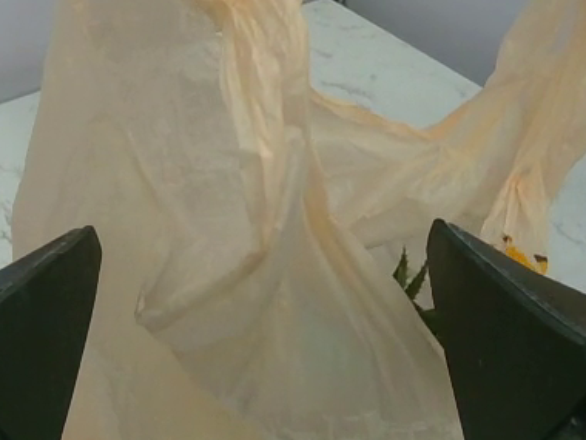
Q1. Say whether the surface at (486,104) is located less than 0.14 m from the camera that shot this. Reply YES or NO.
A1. NO.

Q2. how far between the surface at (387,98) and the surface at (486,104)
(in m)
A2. 0.448 m

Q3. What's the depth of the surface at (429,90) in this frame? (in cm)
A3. Around 79.1 cm.

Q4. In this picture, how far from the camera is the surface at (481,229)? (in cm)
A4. 31.2 cm or so.

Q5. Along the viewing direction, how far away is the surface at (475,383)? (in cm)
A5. It's 12.2 cm away.

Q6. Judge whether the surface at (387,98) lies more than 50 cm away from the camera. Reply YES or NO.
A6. YES.

